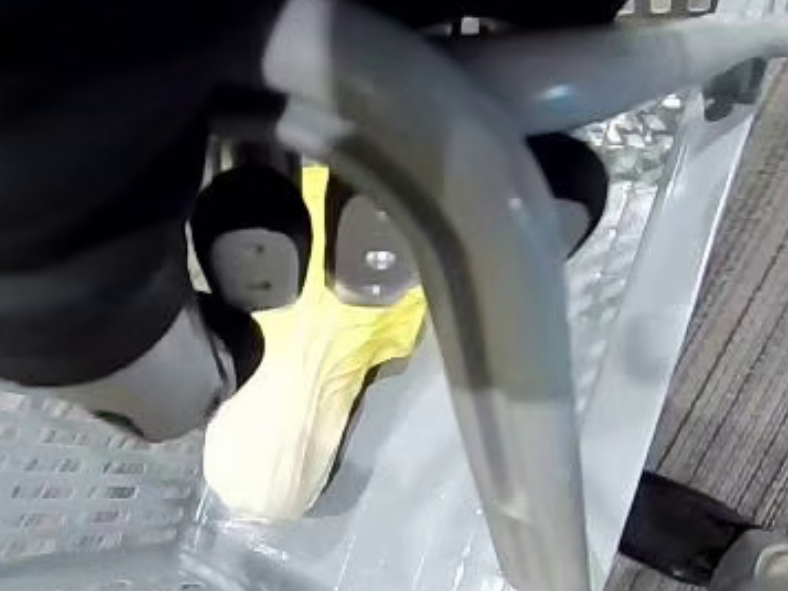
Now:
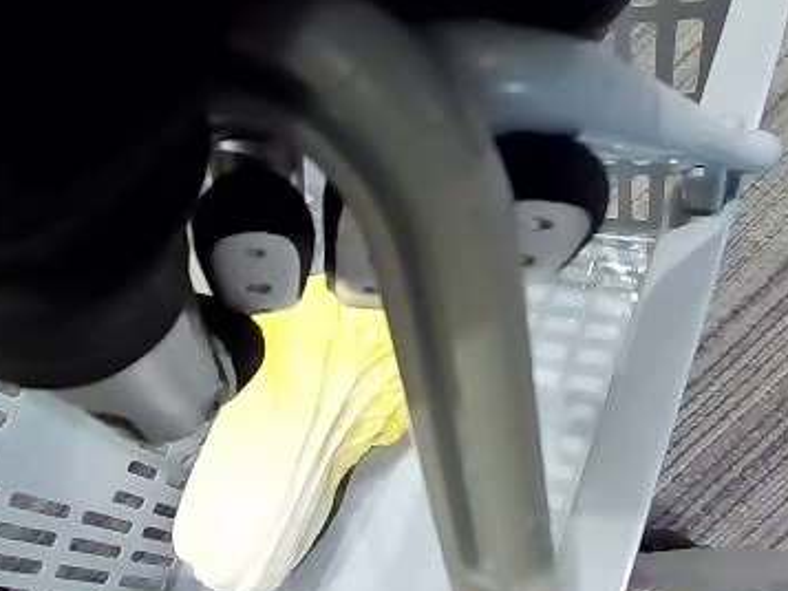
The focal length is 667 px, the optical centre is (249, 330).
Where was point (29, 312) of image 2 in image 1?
on the gripper
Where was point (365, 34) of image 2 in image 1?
on the gripper
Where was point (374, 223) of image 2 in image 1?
on the gripper
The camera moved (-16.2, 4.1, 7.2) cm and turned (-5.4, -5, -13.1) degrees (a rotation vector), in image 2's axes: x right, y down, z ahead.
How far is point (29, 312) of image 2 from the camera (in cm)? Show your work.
Same point in image 1: it moves with the camera, so can't triangulate
Depth by eye ≈ 6.7 cm
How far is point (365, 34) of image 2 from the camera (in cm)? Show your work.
Same point in image 1: it moves with the camera, so can't triangulate
Depth by eye ≈ 5.4 cm
